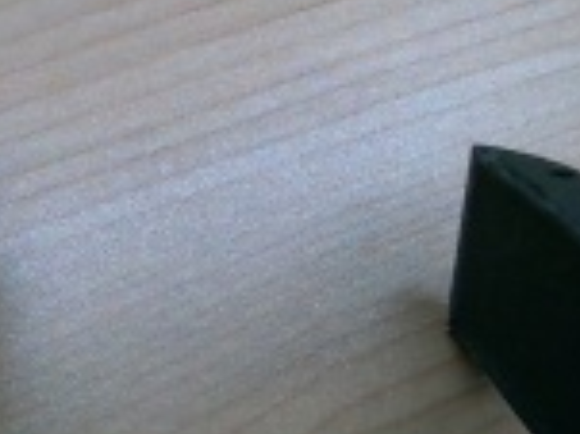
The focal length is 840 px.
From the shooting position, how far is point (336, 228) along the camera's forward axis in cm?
11.5

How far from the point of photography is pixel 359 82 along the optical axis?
0.127 metres

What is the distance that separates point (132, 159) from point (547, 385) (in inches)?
2.33

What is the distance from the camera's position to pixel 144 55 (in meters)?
0.123

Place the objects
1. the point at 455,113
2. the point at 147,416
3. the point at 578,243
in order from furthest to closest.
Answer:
the point at 455,113 > the point at 147,416 > the point at 578,243

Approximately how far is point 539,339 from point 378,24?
0.063 metres

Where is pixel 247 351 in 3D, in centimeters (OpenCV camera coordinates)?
(-0.6, 1.7, 10.6)

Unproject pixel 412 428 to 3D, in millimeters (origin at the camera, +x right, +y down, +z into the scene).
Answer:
(14, 25, 105)

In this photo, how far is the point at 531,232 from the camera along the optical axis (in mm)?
85

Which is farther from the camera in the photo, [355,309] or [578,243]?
[355,309]

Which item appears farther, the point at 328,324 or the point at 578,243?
the point at 328,324

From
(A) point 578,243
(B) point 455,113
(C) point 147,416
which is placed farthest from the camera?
(B) point 455,113

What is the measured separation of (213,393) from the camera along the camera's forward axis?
10.3cm

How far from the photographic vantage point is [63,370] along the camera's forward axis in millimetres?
100

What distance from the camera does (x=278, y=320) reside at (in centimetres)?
10.8

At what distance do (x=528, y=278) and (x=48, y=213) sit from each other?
59 millimetres

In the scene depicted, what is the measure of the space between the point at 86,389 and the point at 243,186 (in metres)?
0.035

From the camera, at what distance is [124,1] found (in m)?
0.127

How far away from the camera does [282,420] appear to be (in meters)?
0.103

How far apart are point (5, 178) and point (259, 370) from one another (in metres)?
0.042

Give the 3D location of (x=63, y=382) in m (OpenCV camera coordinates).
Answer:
(-0.028, 0.020, 0.100)

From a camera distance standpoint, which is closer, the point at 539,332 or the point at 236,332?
the point at 539,332

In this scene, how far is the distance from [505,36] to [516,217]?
0.186ft
